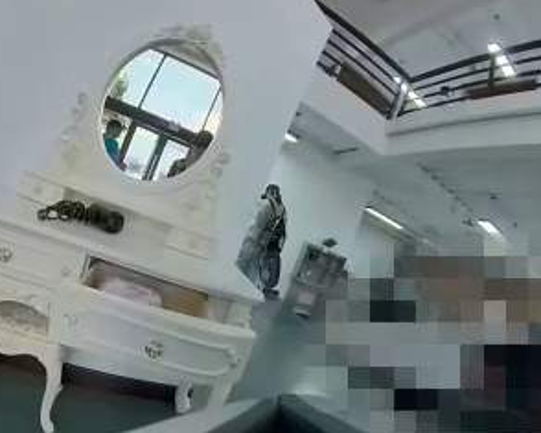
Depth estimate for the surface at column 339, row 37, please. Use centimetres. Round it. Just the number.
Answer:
313
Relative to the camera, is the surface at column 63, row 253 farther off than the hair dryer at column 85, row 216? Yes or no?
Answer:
no
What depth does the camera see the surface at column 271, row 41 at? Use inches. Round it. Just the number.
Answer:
45
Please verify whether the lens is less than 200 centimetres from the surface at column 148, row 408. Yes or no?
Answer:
yes
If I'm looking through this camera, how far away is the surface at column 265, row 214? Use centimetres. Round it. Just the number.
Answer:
327
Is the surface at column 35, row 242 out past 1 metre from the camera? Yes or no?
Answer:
no
